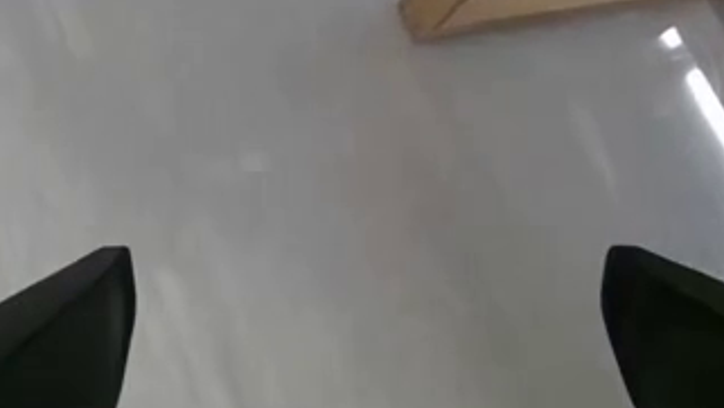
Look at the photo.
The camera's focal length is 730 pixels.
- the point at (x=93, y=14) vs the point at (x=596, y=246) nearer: the point at (x=93, y=14)
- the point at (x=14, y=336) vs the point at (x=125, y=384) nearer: the point at (x=14, y=336)
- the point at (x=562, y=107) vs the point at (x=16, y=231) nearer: the point at (x=16, y=231)
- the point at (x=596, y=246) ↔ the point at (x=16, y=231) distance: 0.23 m
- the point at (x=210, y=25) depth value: 0.27 m
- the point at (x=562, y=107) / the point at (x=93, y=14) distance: 0.21 m
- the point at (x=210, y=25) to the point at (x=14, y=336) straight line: 0.22 m
